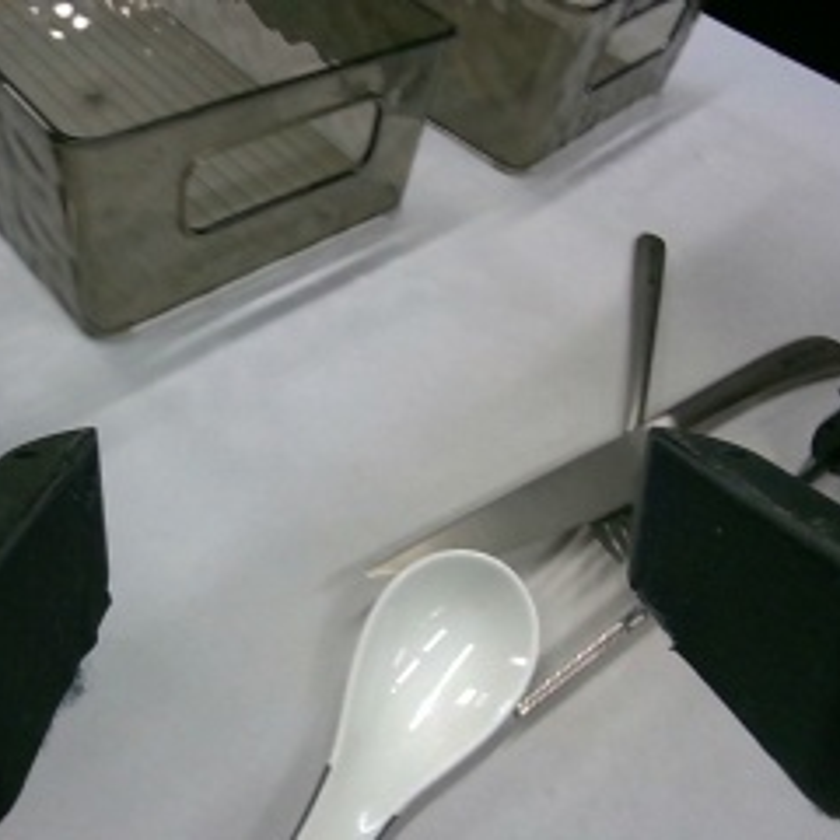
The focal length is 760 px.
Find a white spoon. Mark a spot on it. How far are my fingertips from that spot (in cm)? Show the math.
Where the fingertips would meet: at (376, 470), depth ≈ 11.4 cm
White spoon: at (428, 673), depth ≈ 20.2 cm
Ahead = object depth − fingertip depth = 20.2 − 11.4 = 8.8 cm
Right of the fingertips ≈ 2.2 cm
Down from the fingertips ≈ 6.0 cm
Straight-line distance = √(ahead² + right² + down²) = √(8.8² + 2.2² + 6.0²) = 10.9 cm
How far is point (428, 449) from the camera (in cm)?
24.9
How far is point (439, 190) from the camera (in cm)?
33.7
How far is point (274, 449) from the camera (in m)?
0.241
